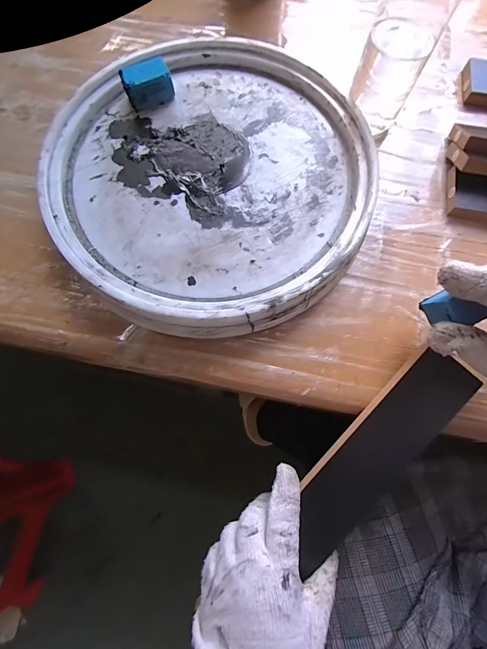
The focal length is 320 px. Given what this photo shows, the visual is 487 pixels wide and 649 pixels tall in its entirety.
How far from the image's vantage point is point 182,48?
1.069ft

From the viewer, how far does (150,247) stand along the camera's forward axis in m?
0.277

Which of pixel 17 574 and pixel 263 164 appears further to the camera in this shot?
pixel 17 574

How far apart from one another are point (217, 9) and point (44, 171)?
313mm

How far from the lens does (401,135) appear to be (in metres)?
0.345

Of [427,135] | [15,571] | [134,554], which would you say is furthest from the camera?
[134,554]

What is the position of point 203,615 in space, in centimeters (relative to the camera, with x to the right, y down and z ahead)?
(-2.9, 21.0, 23.3)

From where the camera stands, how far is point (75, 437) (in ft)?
3.059

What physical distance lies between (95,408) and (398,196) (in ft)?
3.231

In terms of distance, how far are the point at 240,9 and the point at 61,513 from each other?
3.727ft

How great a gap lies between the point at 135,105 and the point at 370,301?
0.288m

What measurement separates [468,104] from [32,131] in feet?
1.534

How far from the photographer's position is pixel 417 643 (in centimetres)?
25.4

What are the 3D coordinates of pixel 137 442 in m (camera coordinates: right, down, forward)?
(-0.353, 0.393, 1.081)

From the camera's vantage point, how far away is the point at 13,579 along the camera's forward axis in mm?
811

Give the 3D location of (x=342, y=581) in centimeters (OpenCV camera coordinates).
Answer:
(9.0, 23.2, 29.3)

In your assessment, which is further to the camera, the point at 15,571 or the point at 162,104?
the point at 15,571

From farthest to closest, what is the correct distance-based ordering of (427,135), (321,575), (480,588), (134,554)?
(134,554) → (427,135) → (480,588) → (321,575)

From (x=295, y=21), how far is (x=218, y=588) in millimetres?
606

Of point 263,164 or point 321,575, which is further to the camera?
point 263,164

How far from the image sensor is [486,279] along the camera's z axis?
195 millimetres

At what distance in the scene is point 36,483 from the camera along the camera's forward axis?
83.3cm

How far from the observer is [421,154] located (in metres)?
0.336
